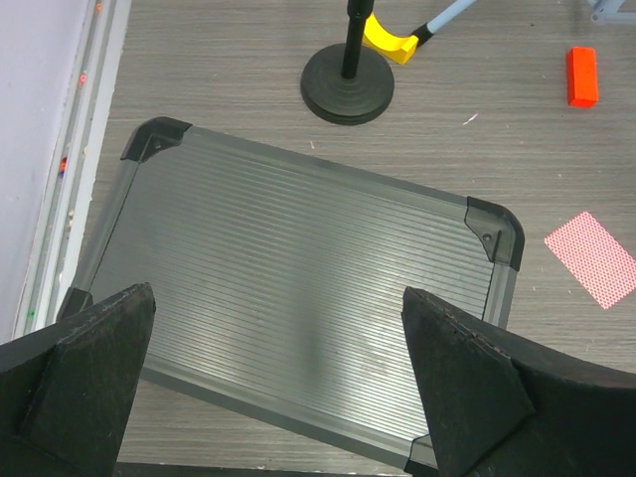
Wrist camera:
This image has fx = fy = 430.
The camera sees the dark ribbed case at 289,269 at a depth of 32.7 cm.
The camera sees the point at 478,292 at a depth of 32.3 cm.
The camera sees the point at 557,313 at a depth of 44.0 cm.
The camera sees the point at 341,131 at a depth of 49.8 cm.
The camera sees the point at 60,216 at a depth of 47.0 cm.
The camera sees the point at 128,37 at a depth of 53.2 cm.
